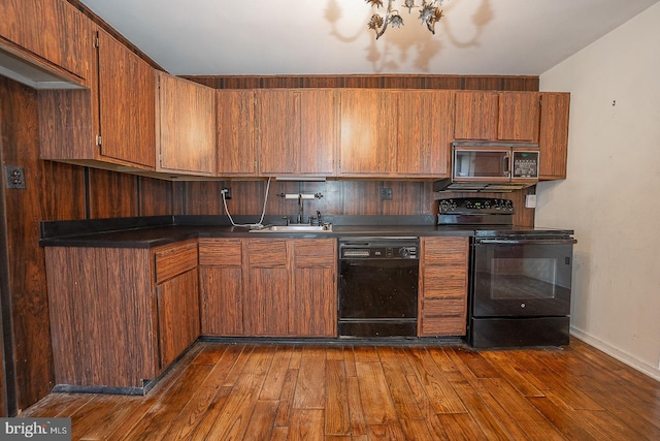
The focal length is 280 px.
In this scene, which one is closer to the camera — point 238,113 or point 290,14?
point 290,14

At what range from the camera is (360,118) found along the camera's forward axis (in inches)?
101

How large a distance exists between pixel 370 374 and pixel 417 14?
8.44ft

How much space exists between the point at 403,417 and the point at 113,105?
8.31ft

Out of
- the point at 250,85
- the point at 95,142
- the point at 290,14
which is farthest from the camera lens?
the point at 250,85

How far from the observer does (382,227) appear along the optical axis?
2.73 metres

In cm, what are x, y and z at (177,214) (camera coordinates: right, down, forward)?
(-159, -6, 297)

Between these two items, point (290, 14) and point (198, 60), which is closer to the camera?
point (290, 14)

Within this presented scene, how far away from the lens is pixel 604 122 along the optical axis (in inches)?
90.4

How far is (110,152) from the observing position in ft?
5.72

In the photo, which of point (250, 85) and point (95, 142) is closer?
point (95, 142)

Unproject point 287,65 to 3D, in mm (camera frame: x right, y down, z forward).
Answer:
(-415, -1500, 2748)

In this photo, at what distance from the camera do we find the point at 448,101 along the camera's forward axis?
8.46ft

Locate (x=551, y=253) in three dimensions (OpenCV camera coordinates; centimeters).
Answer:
(185, 28, 237)

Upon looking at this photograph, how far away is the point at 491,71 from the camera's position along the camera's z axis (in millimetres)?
2883

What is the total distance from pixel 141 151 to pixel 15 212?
0.75 m

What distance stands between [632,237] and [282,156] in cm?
282

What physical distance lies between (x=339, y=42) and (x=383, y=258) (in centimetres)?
182

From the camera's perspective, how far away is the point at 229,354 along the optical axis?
224 centimetres

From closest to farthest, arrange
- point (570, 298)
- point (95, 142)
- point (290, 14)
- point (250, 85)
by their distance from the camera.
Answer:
point (95, 142), point (290, 14), point (570, 298), point (250, 85)

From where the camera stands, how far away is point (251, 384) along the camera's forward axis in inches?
73.4

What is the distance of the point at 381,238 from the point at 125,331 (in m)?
1.86

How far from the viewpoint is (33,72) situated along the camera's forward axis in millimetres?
1453
